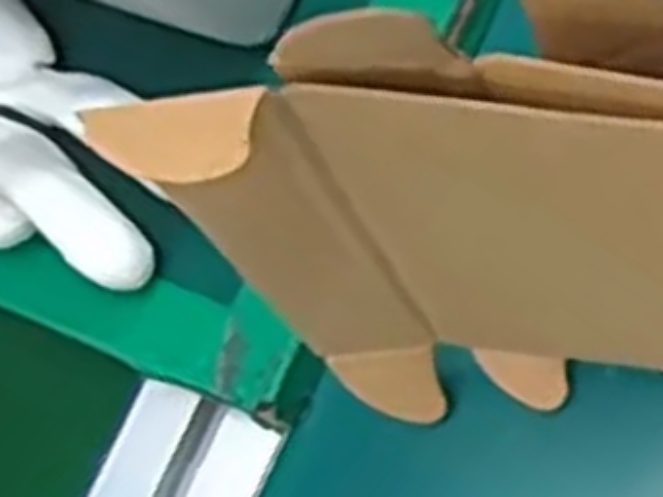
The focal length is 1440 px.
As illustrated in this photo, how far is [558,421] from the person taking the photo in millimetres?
313

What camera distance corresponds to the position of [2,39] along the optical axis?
0.367 m

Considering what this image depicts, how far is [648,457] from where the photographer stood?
0.303 m

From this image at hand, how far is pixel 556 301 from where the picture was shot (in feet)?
0.989

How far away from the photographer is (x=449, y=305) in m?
0.307

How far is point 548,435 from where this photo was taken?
314 mm

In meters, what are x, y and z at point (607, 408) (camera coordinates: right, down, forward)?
(0.060, 0.035, 0.309)

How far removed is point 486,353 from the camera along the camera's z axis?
1.019 feet

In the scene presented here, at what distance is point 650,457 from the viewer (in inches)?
11.91

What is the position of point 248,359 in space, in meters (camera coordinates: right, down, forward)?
(-0.018, 0.025, 0.332)

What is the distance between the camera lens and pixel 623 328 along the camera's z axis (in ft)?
0.979
